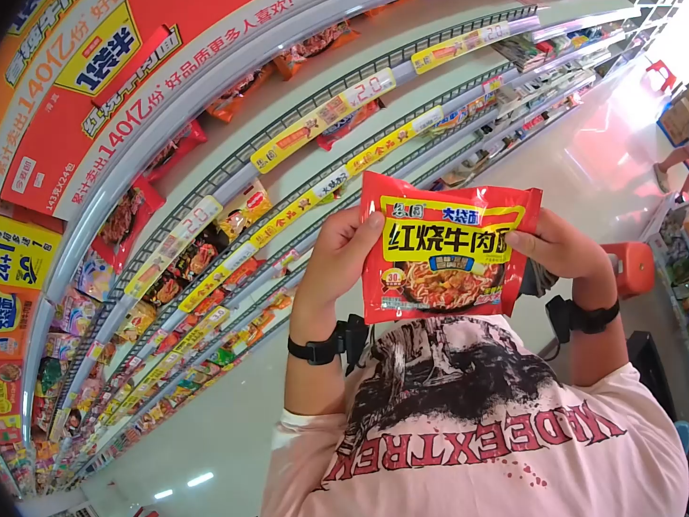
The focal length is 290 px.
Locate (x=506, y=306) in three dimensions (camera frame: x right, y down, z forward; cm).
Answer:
(20.1, 6.1, 31.9)

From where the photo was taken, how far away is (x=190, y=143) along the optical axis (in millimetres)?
465

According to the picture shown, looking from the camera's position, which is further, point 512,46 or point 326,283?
point 512,46

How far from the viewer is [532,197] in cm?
25.6

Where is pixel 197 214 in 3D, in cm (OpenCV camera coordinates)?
(-26.4, -7.6, 46.7)

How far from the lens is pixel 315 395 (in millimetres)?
365

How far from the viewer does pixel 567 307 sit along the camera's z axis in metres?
0.300

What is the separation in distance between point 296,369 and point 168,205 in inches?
15.47

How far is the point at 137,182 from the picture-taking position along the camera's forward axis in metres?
0.458

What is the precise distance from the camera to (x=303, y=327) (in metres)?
0.343

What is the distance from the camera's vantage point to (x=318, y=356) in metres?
0.355

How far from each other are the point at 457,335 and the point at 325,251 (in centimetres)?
23.3

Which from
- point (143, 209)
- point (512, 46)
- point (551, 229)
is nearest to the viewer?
point (551, 229)

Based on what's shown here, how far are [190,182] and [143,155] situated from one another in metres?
0.217

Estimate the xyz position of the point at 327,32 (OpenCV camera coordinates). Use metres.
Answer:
(-0.050, -0.418, 0.421)

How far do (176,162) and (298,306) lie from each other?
387 mm

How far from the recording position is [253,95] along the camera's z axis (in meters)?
0.473

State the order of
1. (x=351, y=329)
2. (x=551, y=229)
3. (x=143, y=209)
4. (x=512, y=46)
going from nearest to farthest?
1. (x=551, y=229)
2. (x=351, y=329)
3. (x=143, y=209)
4. (x=512, y=46)

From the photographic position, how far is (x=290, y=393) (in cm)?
37.5

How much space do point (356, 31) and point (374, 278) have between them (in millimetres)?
516

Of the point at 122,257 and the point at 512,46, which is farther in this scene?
the point at 512,46

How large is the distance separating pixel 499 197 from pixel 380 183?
12.3 cm

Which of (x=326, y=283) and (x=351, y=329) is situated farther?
(x=351, y=329)
